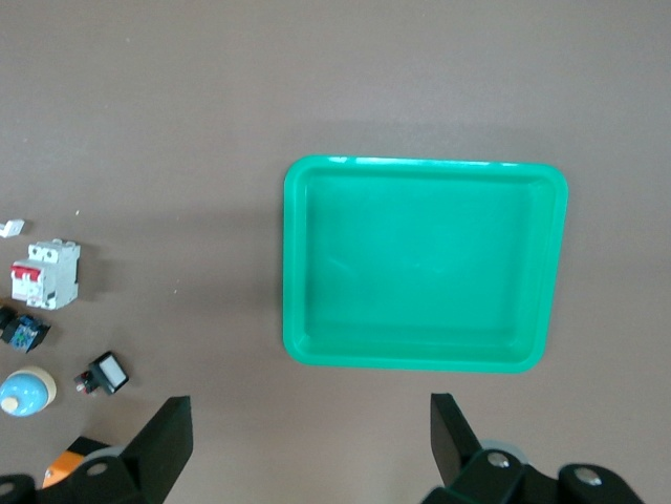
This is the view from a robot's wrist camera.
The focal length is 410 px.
What's the z-distance of the spot at (x=100, y=201) from the camera? Measure in meters. Return JSON. Answer: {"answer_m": 0.512}
I want to know how far the spot at (x=564, y=177) is from the spot at (x=633, y=82). Measure in meters. Return JSON. Answer: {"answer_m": 0.127}
Estimate the distance between the camera and the spot at (x=146, y=131). Measure in meters. Return JSON. Answer: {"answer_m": 0.491}
How far does the spot at (x=99, y=381) lie from the point of view of this shot? Measure in meters. Return JSON. Answer: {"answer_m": 0.539}
Please tell me the depth of the spot at (x=633, y=82) as seen from the camera. Measure in meters. Return JSON. Answer: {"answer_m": 0.462}
How far is the spot at (x=564, y=177) from me, looking through this camera? Measure in meters. Return JSON. Answer: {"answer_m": 0.486}
Can you tell if the spot at (x=511, y=110) is more than 0.83 metres away from the camera? Return JSON. Answer: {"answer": false}
